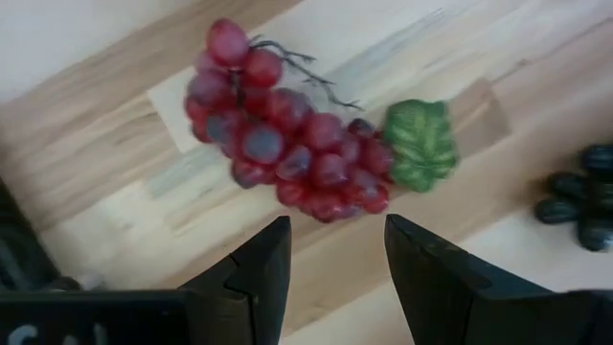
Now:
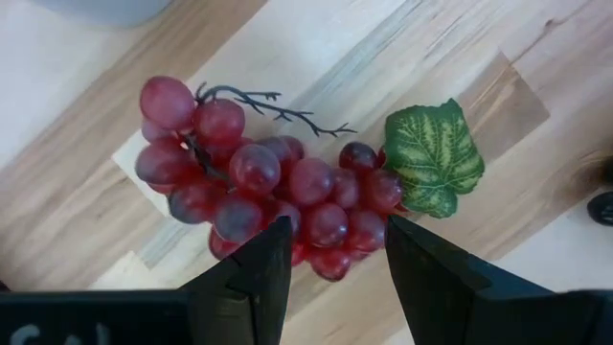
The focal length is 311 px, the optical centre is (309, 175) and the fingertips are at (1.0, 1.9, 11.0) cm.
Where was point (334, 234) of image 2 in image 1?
[335, 179]
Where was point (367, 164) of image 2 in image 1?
[368, 135]
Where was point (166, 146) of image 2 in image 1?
[217, 76]
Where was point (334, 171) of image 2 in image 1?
[343, 131]
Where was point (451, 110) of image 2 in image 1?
[441, 108]
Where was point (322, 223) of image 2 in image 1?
[326, 167]
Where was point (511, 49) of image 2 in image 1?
[492, 75]
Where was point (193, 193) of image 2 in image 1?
[229, 119]
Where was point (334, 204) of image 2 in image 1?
[339, 156]
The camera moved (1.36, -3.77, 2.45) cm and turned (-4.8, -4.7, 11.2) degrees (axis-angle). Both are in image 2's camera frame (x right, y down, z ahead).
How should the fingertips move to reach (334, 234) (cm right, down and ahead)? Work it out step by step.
Same point in image 1: (335, 179)
Lens distortion: small
Corrected for the turn = (335, 179) rotated by (4.8, 4.7, -11.2) degrees = (359, 145)
Disparity in y = 145 - 234 = -89 px
Pixels from centre = 145 - 175 = -30 px
Depth = (focal length · move down - pixels from centre · move ahead) / disparity = (311 · (-3.77) - (-30) · 2.45) / (-89) = (-1172.47 - (-73.5)) / (-89) = -1098.97 / (-89) = 12.3 cm
Right of the camera = (x - centre x) · depth / focal length = (334 - 309) · 12.3 / 311 = 1.0 cm
Down from the camera = (y - centre y) · depth / focal length = (234 - 175) · 12.3 / 311 = 2.3 cm
From the fingertips = (right, down, depth) - fingertips = (1.0, 2.3, 12.3) - (1.0, 1.9, 11.0) = (0.0, 0.4, 1.3) cm
Between the fingers? maybe
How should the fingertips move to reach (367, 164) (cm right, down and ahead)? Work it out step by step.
Same point in image 1: (368, 135)
Lens distortion: small
Corrected for the turn = (368, 135) rotated by (4.8, 4.7, -11.2) degrees = (384, 94)
Disparity in y = 94 - 164 = -70 px
Pixels from centre = 94 - 175 = -81 px
Depth = (focal length · move down - pixels from centre · move ahead) / disparity = (311 · (-3.77) - (-81) · 2.45) / (-70) = (-1172.47 - (-198.45)) / (-70) = -974.02 / (-70) = 13.9 cm
Right of the camera = (x - centre x) · depth / focal length = (367 - 309) · 13.9 / 311 = 2.6 cm
Down from the camera = (y - centre y) · depth / focal length = (164 - 175) · 13.9 / 311 = -0.5 cm
From the fingertips = (right, down, depth) - fingertips = (2.6, -0.5, 13.9) - (1.0, 1.9, 11.0) = (1.6, -2.4, 2.9) cm
Between the fingers? no
